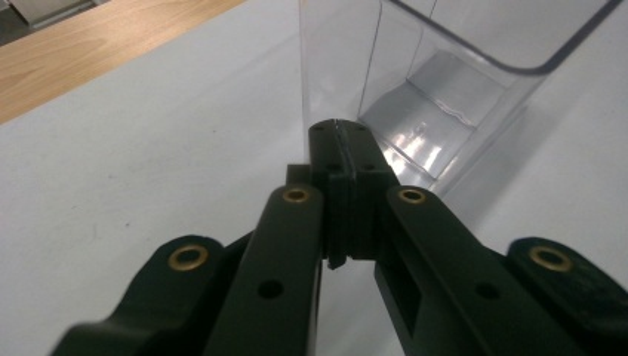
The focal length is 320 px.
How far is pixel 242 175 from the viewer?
15.6 centimetres

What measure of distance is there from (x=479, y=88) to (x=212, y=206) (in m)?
0.162

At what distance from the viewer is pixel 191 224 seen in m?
0.143

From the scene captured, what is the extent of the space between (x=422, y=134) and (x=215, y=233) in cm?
11.7

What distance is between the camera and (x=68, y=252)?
0.137m

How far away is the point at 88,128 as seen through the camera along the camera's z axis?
16.9 cm

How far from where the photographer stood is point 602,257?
13.8 cm

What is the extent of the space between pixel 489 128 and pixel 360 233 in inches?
4.72

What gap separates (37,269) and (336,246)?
0.429 feet

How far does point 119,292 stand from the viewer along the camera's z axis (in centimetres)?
13.0

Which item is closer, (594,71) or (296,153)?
(296,153)

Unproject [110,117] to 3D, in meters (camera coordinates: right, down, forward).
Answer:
(-0.110, -0.033, 0.172)

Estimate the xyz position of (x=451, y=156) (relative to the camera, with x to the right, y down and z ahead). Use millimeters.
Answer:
(70, -11, 163)

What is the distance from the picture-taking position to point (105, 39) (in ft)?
0.754

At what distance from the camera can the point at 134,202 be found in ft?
0.488

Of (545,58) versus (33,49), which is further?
(33,49)

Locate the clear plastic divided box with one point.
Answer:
(445, 95)

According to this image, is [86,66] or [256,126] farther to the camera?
[86,66]
